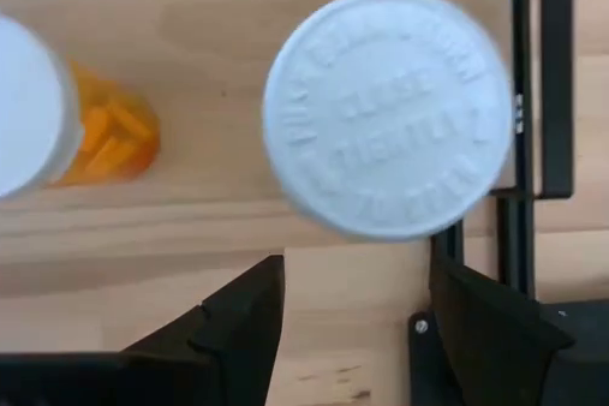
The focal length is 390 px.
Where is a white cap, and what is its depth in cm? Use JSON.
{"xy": [11, 118], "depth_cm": 9.1}
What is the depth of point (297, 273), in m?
0.31
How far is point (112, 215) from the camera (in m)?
0.31
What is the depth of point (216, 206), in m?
0.31
